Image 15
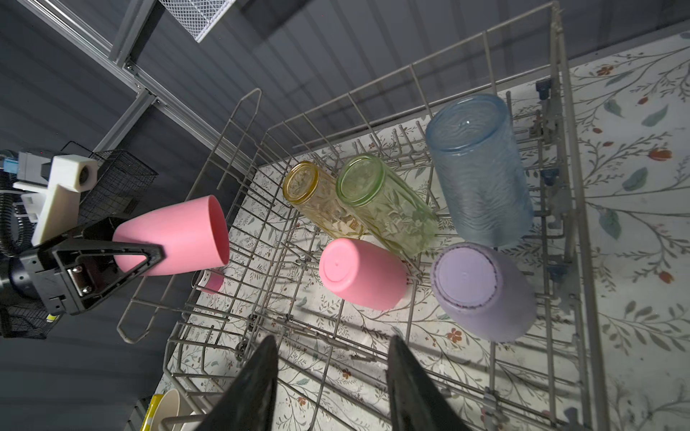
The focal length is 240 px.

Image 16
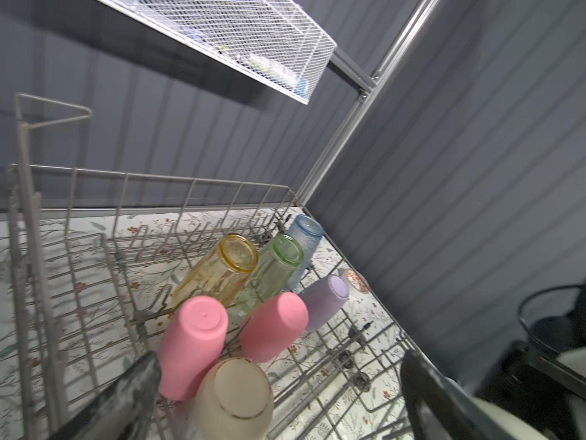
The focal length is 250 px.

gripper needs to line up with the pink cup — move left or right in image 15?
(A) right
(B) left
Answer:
(B) left
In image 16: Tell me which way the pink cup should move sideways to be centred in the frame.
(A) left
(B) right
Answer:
(B) right
